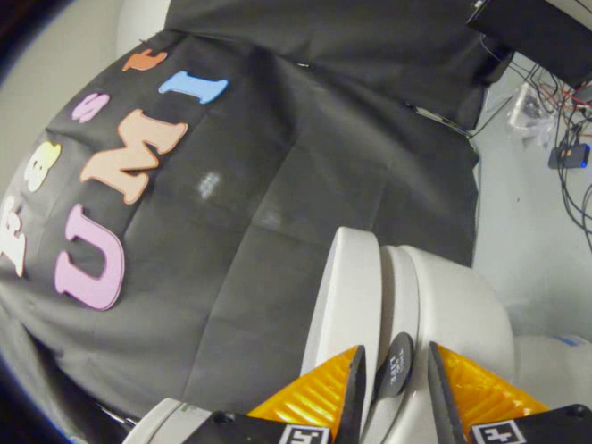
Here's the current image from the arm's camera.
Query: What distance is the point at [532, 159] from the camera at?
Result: 57.5 cm
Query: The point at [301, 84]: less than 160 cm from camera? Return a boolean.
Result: true
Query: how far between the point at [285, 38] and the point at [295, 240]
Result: 97.6 cm
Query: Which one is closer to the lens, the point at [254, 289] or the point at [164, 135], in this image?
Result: the point at [254, 289]
